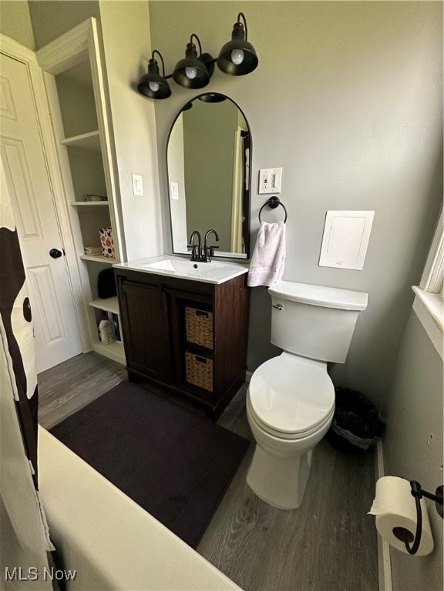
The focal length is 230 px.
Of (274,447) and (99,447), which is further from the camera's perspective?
(99,447)

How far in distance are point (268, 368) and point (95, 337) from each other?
5.56 ft

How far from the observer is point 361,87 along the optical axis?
1.06 metres

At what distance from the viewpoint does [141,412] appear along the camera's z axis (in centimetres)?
149

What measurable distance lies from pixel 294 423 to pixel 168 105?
201cm

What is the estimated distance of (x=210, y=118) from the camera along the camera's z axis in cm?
147

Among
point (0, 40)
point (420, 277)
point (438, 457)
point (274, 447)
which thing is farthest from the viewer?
point (0, 40)

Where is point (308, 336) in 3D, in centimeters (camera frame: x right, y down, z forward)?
(48, 23, 126)

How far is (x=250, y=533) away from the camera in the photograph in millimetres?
932

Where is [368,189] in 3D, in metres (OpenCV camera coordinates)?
(0.73, -0.53, 1.14)

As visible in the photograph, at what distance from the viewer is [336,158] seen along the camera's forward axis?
118cm

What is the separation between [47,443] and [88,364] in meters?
1.40

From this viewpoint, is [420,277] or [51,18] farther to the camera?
[51,18]

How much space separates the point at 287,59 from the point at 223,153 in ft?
1.76

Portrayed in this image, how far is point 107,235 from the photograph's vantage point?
1.77 m

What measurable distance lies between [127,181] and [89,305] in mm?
1100

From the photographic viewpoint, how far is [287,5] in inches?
43.8

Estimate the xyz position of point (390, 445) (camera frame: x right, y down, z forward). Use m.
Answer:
(0.80, 0.72, 1.09)

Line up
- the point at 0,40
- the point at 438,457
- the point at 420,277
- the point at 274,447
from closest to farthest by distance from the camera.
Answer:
the point at 438,457, the point at 274,447, the point at 420,277, the point at 0,40

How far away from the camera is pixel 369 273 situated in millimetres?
1229

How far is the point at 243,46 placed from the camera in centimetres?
105

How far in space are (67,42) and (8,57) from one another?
15.6 inches

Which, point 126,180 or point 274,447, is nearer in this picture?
point 274,447
